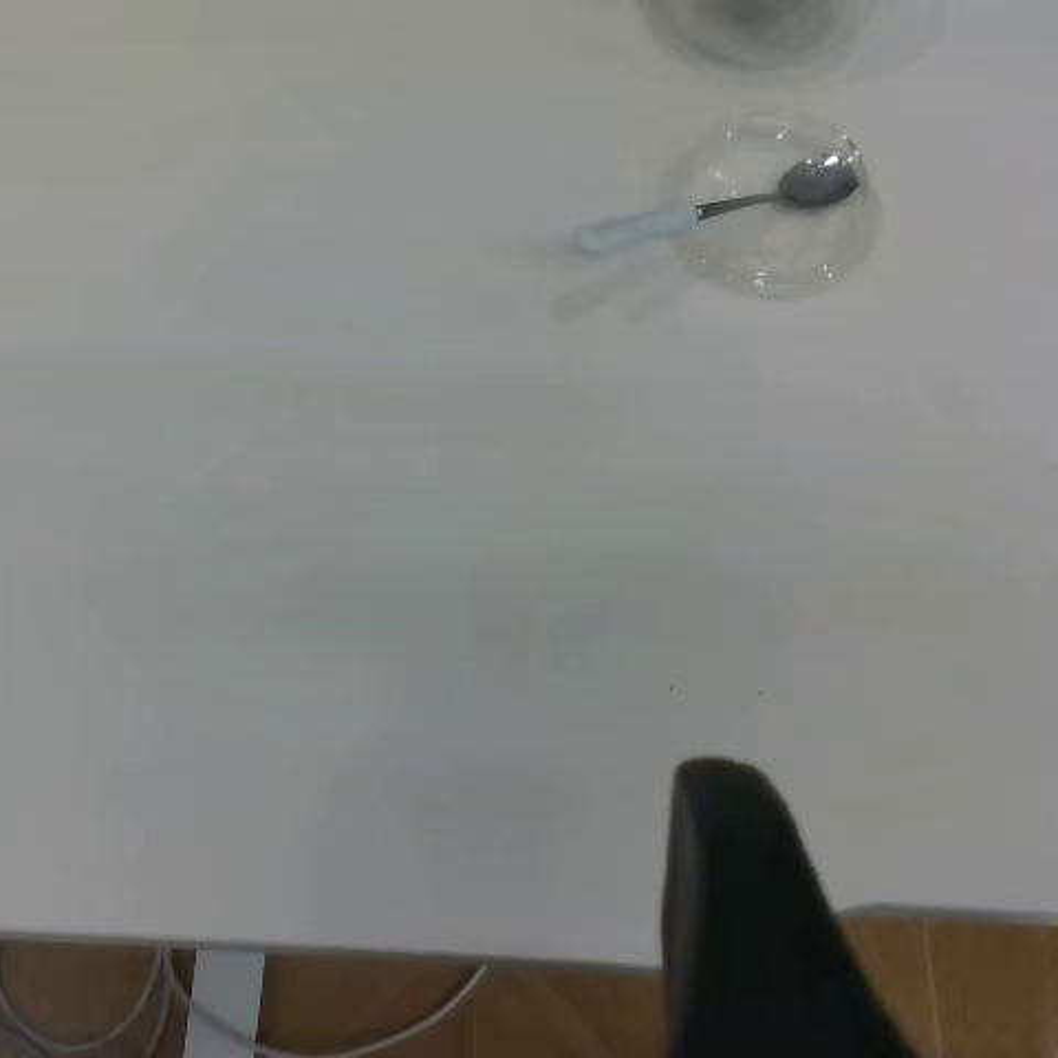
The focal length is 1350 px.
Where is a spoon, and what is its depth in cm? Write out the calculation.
Location: (818, 181)
Endpoints: (574, 236), (856, 174)
Apparent size = sqrt((856 - 574)^2 + (236 - 174)^2) = 289 px
Real size: about 12.3 cm
Distance = focal length * real size / apparent size = 1350 * 12.3 / 289 = 57.5 cm
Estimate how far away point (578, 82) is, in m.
0.605
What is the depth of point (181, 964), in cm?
118.9
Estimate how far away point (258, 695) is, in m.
0.484
